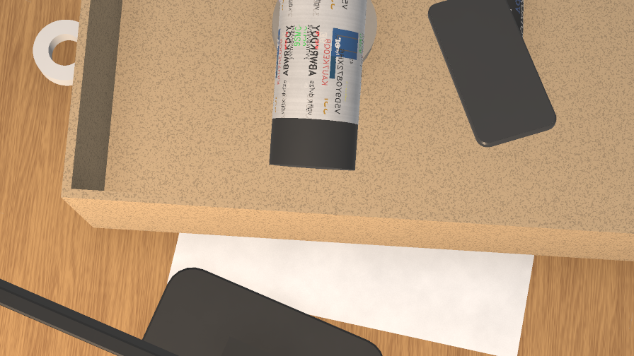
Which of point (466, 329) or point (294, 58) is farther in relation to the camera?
point (466, 329)

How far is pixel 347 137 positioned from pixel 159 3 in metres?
0.27

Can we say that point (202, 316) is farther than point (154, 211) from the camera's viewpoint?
Yes

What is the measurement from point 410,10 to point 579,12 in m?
0.17

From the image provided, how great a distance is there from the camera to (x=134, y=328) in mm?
956

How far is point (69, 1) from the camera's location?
101.2 centimetres

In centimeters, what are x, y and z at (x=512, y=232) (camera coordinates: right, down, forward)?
(16.5, 4.6, 85.9)

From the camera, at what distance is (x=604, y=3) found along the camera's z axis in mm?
1045

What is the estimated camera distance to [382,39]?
102.3 centimetres

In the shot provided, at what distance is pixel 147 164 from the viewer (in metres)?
0.98

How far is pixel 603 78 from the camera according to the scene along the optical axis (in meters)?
1.03

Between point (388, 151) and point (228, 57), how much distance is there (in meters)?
0.18

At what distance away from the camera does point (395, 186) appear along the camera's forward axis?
99.5 cm

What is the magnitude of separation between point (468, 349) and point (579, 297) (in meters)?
0.12

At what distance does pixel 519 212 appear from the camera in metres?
1.00

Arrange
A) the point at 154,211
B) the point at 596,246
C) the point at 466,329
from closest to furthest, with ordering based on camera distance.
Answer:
the point at 154,211 < the point at 596,246 < the point at 466,329

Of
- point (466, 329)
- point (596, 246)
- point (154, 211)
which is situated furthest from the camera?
point (466, 329)

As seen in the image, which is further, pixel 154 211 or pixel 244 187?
pixel 244 187

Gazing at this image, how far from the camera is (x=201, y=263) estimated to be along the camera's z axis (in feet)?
3.18

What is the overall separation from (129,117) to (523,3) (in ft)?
1.36

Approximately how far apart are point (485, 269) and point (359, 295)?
0.13m

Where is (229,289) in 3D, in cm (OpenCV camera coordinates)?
(-8.2, 10.5, 95.8)

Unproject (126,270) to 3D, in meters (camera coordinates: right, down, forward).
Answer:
(-0.181, 0.088, 0.965)
